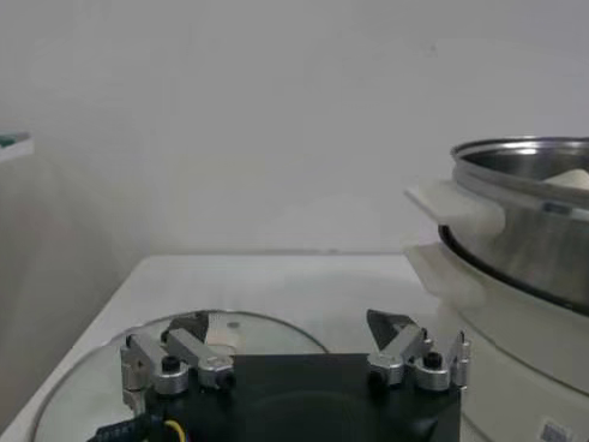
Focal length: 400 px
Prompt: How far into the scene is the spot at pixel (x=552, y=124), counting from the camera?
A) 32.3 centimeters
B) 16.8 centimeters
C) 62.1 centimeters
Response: C

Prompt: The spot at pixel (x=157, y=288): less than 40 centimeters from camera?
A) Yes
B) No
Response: B

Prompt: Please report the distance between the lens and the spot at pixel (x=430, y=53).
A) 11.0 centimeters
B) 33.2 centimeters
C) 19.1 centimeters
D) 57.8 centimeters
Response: D

